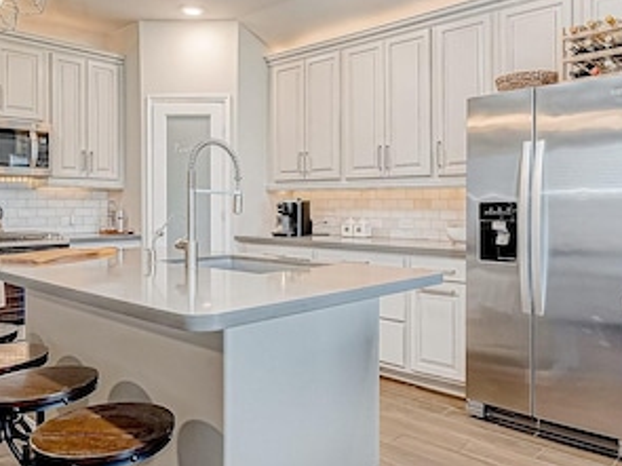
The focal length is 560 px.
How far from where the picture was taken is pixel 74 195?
519 centimetres

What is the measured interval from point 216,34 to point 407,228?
7.98 ft

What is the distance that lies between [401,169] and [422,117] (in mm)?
407

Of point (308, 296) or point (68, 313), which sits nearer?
point (308, 296)

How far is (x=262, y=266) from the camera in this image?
262 cm

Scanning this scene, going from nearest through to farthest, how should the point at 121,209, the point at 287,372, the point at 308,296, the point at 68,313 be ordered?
the point at 308,296 → the point at 287,372 → the point at 68,313 → the point at 121,209

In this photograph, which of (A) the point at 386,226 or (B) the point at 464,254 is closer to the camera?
(B) the point at 464,254

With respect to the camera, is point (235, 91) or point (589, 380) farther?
point (235, 91)

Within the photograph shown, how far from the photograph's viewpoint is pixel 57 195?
16.7ft

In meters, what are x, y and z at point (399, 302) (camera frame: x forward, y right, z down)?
(3.75, 0.61, 0.46)

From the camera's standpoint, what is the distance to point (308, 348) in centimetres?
202

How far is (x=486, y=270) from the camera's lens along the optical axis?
3070mm

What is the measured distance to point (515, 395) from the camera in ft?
9.73

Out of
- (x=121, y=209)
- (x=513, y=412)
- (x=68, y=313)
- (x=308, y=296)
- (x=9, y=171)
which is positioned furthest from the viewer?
(x=121, y=209)

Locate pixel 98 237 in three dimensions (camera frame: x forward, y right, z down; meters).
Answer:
(4.82, -1.77, 0.02)

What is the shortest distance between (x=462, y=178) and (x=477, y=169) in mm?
591

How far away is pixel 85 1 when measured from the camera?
459 centimetres

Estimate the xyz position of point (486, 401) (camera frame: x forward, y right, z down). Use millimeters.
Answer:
(3102, 989, 938)

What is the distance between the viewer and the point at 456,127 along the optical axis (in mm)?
3691

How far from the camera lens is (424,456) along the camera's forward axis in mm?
2705

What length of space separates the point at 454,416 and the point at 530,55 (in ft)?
7.24

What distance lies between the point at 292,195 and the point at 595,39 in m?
2.98

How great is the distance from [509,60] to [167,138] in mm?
2978
